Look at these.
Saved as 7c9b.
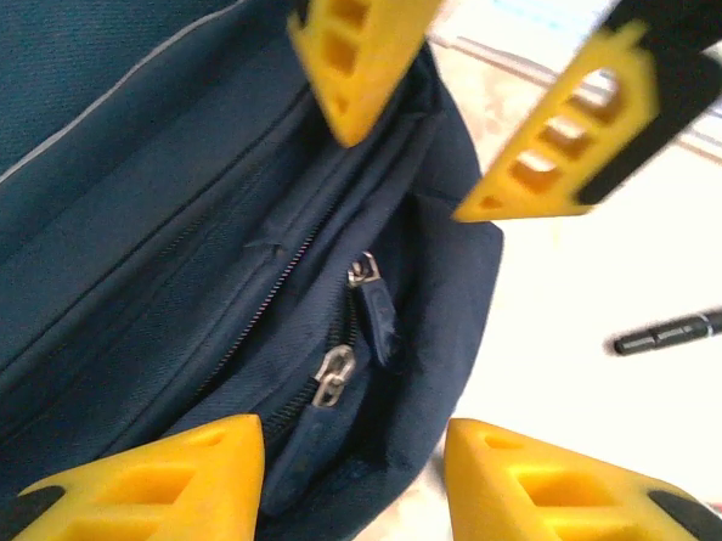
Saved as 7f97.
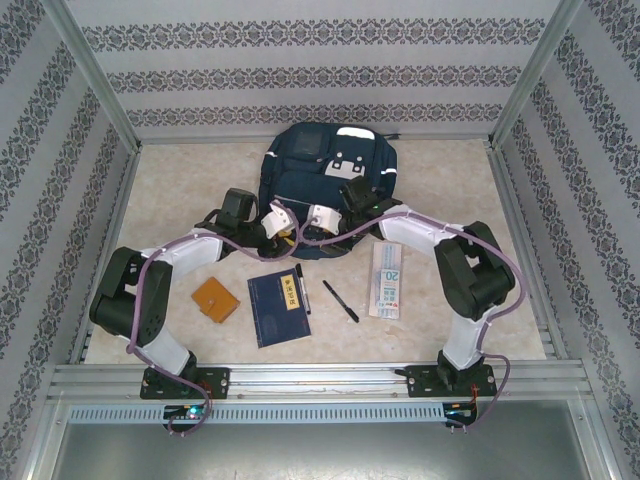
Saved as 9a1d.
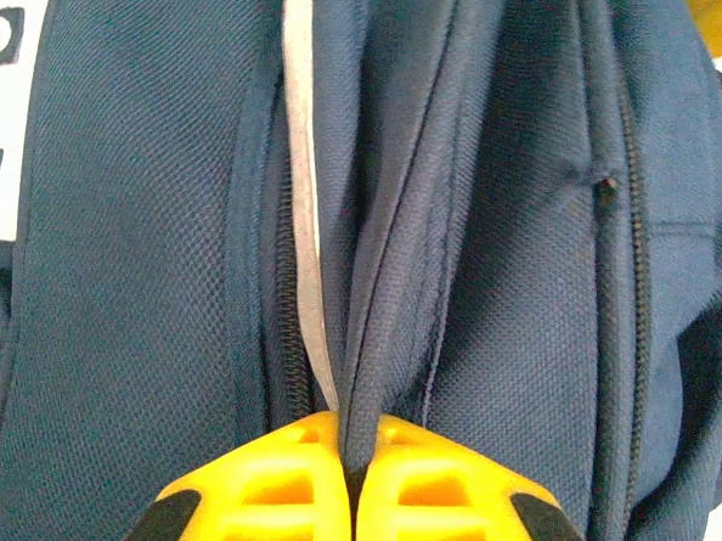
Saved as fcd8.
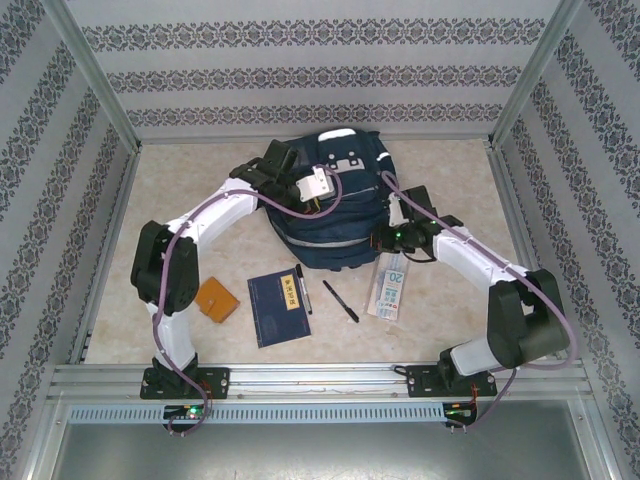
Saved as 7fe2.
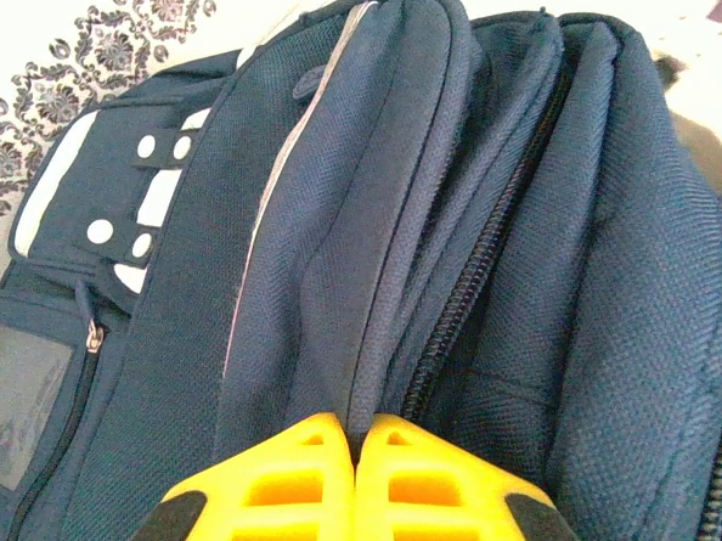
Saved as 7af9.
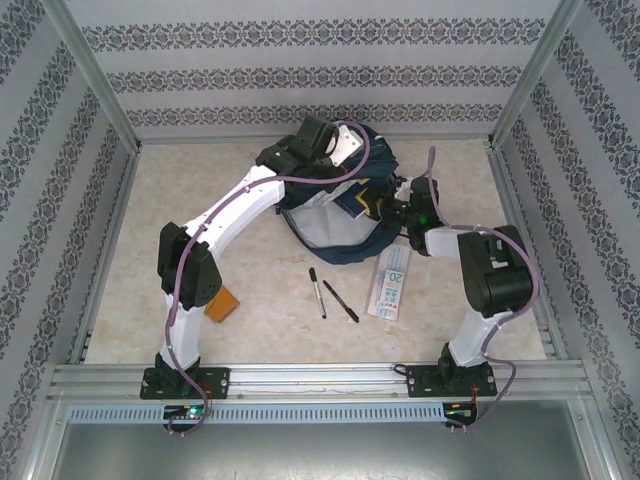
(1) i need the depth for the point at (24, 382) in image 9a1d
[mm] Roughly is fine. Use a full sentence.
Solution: The range from the camera to the point at (24, 382) in image 9a1d is 122 millimetres.
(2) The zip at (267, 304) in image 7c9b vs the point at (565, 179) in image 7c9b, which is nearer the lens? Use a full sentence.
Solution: In the comparison between the zip at (267, 304) in image 7c9b and the point at (565, 179) in image 7c9b, the closer to the camera is the point at (565, 179) in image 7c9b.
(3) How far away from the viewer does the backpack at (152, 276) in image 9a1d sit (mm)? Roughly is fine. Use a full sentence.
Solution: The backpack at (152, 276) in image 9a1d appears at a camera distance of 112 millimetres.
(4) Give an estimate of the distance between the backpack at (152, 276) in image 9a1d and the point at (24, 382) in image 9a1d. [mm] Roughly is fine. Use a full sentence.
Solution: The real-world distance between the backpack at (152, 276) in image 9a1d and the point at (24, 382) in image 9a1d is approximately 49 millimetres.
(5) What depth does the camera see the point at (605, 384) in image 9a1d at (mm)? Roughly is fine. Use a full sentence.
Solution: Measured from the camera, the point at (605, 384) in image 9a1d is 91 millimetres away.
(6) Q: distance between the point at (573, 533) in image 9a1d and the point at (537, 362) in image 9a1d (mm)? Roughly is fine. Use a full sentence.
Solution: Measured in 3D, the distance from the point at (573, 533) in image 9a1d to the point at (537, 362) in image 9a1d is 38 millimetres.
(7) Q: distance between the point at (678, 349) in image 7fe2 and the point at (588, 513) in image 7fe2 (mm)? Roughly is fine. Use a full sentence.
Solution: The segment joining the point at (678, 349) in image 7fe2 and the point at (588, 513) in image 7fe2 has a length of 29 millimetres.
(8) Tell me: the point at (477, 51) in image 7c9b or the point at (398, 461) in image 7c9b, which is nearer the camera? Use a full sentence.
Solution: Between the point at (398, 461) in image 7c9b and the point at (477, 51) in image 7c9b, the nearer to the camera turns out to be the point at (398, 461) in image 7c9b.
